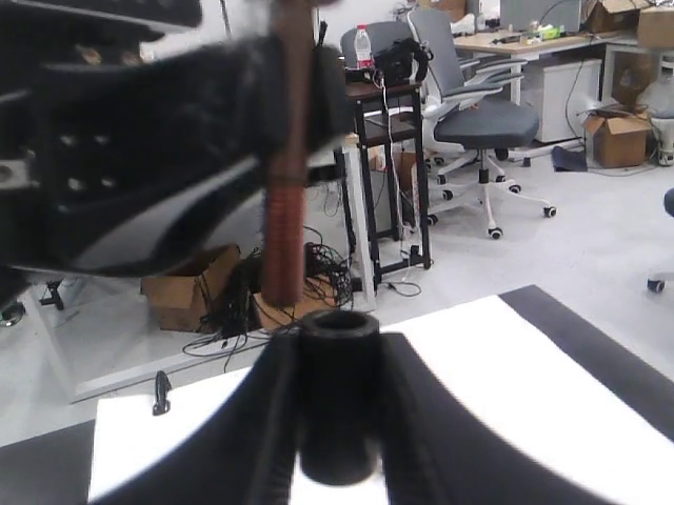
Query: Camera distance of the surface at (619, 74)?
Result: about 11.0 feet
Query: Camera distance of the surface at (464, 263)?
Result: about 7.7 feet
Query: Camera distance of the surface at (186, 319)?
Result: about 7.1 feet
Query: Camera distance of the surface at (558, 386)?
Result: about 2.1 feet
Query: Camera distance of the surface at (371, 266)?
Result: about 6.9 feet
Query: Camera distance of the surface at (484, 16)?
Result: about 14.1 feet
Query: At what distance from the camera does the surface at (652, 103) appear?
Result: about 10.7 feet
